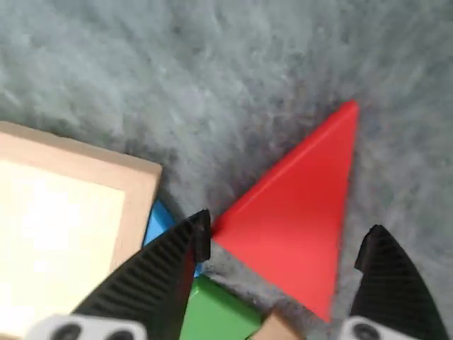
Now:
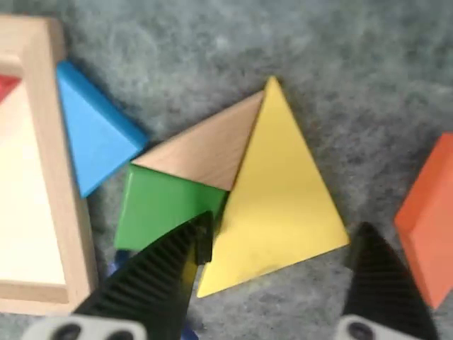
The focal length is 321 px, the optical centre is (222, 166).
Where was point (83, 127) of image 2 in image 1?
hidden
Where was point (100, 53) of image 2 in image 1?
[187, 192]
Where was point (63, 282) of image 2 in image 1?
out of view
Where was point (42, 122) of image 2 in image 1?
[124, 241]
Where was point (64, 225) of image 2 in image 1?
hidden
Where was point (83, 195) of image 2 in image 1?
hidden
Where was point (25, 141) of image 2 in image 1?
[95, 244]
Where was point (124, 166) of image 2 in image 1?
hidden
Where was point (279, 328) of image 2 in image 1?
out of view
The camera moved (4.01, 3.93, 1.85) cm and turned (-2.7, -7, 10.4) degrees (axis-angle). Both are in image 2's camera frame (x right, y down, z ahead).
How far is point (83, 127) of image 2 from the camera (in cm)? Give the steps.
Same point in image 1: hidden, so can't triangulate
Estimated depth ≈ 10.2 cm
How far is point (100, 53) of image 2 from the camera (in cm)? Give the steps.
Same point in image 1: (187, 192)
Lens distortion: small
Corrected for the turn = (187, 192) rotated by (2.7, 7, -10.4) degrees = (230, 179)
Parallax in x = 230 - 100 = 130 px
Pixels from centre = 230 - 222 = 8 px
Depth = (focal length · move right - pixels from centre · move ahead) / parallax = (321 · 4.01 - 8 · 1.85) / 130 = (1287.21 - 14.8) / 130 = 1272.41 / 130 = 9.8 cm
